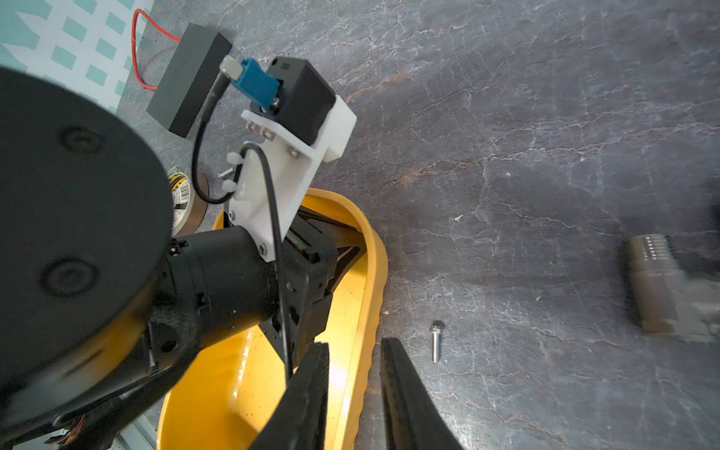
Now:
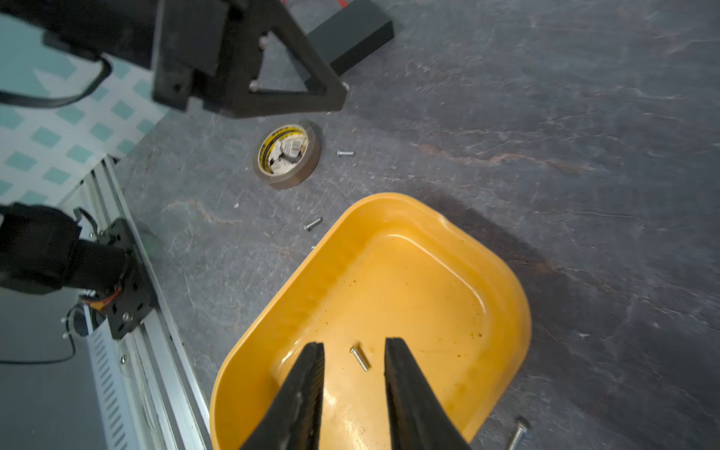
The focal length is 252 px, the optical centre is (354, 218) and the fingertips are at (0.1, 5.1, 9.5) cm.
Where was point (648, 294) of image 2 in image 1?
[493, 151]
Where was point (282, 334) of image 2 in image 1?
[221, 382]
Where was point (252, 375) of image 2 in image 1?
[209, 417]
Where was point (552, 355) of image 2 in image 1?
[441, 251]
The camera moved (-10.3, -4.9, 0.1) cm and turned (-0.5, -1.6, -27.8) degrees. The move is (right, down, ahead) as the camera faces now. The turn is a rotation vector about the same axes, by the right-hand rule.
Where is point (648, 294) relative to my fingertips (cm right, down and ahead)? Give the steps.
In image 1: (493, 151)
Lens distortion: small
Corrected for the turn = (493, 151) rotated by (0.5, 1.6, 27.8) degrees = (518, 223)
Parallax in x = 518 - 648 = -130 px
Pixels from centre = 518 - 354 = 164 px
Depth = (focal length * move right - pixels from centre * move ahead) / parallax = (252 * (-10.3) - 164 * 0.1) / (-130) = (-2595.6 - 16.4) / (-130) = -2612 / (-130) = 20.1 cm
Right of the camera ~ 23.5 cm
Down from the camera ~ 5.7 cm
Offset = (right, down, depth) - fingertips = (23.5, 5.7, 20.1) - (0.1, 5.1, 9.5) = (23.4, 0.6, 10.6) cm
Would closing now pinch that exact spot? no
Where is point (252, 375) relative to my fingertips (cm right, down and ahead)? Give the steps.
In image 1: (209, 417)
Lens distortion: small
Corrected for the turn = (209, 417) rotated by (0.5, 1.6, 27.8) degrees = (146, 323)
Parallax in x = 146 - 252 = -106 px
Pixels from centre = 146 - 354 = -208 px
Depth = (focal length * move right - pixels from centre * move ahead) / parallax = (252 * (-10.3) - (-208) * 0.1) / (-106) = (-2595.6 - (-20.8)) / (-106) = -2574.8 / (-106) = 24.3 cm
Right of the camera ~ -9.8 cm
Down from the camera ~ 14.1 cm
Offset = (right, down, depth) - fingertips = (-9.8, 14.1, 24.3) - (0.1, 5.1, 9.5) = (-9.9, 9.0, 14.8) cm
Would closing now pinch that exact spot? no
